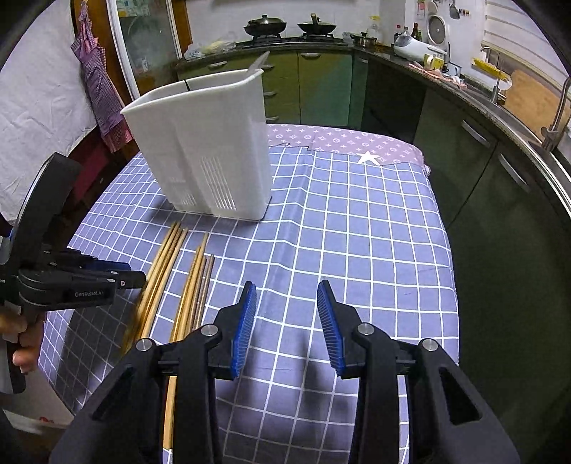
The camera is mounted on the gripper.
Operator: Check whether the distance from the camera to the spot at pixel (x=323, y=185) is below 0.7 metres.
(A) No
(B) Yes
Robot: (B) Yes
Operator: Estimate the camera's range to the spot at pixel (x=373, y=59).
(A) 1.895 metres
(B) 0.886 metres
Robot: (B) 0.886 metres
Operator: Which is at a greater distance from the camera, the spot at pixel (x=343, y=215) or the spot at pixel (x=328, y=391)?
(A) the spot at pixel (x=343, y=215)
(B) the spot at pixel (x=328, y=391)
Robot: (A) the spot at pixel (x=343, y=215)
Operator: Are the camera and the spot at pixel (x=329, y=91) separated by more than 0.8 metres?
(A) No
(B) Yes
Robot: (B) Yes
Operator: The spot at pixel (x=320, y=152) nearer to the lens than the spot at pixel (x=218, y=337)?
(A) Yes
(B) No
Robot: (B) No
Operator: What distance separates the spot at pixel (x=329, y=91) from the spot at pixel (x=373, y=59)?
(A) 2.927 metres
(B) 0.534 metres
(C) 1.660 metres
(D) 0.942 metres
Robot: (B) 0.534 metres
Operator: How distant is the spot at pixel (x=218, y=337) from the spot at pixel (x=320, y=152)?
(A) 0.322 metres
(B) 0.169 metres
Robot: (A) 0.322 metres
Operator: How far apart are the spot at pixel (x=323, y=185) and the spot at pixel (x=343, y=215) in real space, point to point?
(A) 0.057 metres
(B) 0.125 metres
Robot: (A) 0.057 metres
